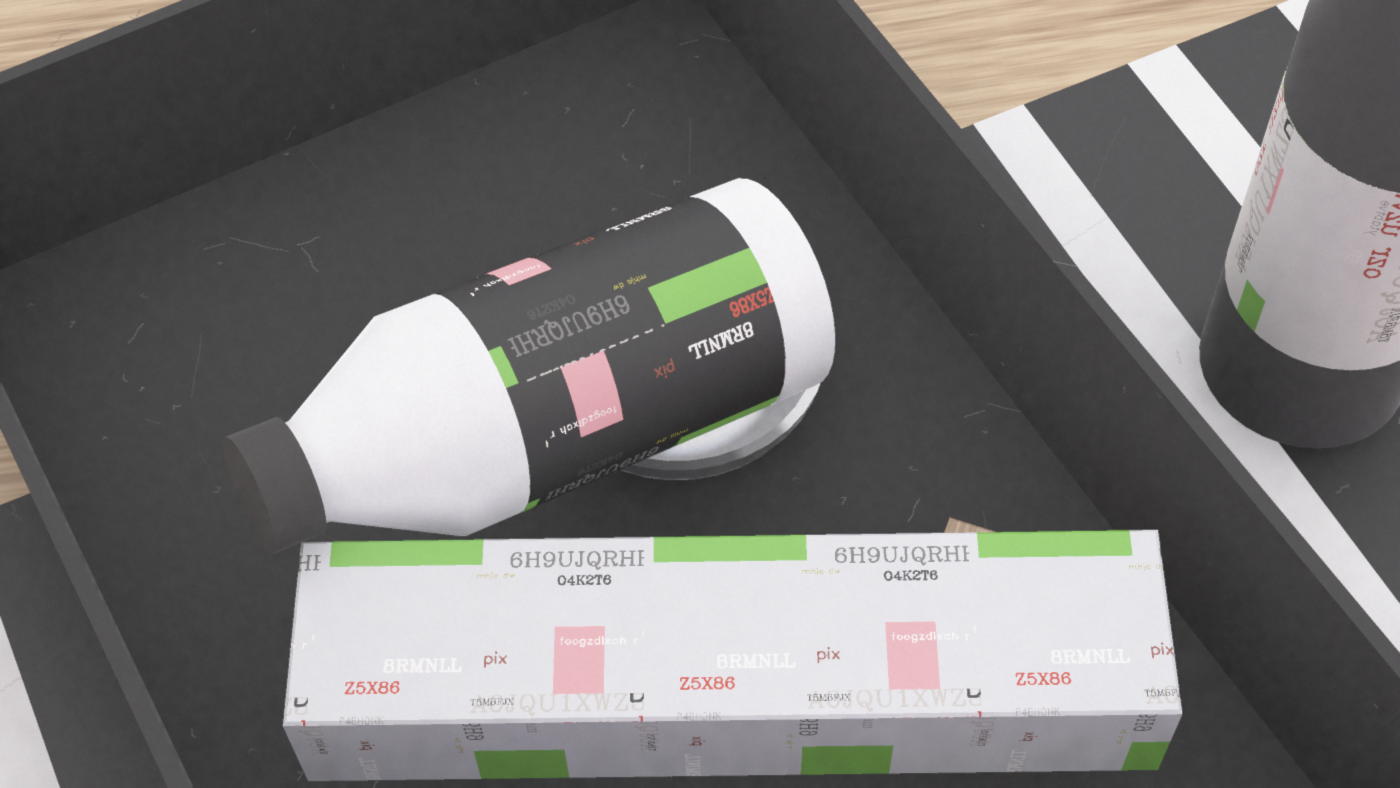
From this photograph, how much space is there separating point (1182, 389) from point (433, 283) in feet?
0.734

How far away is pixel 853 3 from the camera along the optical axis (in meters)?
0.617

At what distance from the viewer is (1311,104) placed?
526mm

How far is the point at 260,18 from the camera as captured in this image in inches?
24.98

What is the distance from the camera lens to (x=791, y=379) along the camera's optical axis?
553 mm

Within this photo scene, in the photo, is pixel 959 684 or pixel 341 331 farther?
pixel 341 331

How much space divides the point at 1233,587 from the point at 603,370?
17.2cm

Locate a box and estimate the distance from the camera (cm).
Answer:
[731, 656], 50.1 cm

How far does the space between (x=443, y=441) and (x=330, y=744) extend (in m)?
0.075

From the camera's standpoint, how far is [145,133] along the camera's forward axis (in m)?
0.645

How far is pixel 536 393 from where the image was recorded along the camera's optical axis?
20.24 inches

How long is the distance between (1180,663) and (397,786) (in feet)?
0.688

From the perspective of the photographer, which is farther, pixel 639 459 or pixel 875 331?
pixel 875 331

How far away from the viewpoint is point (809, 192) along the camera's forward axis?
67.1cm

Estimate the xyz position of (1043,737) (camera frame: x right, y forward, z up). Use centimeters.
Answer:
(8.0, 50.4, -8.0)

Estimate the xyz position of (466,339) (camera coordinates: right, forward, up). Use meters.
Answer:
(-0.055, 0.513, 0.013)

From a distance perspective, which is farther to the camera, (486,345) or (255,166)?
(255,166)

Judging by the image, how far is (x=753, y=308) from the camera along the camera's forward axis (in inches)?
21.15
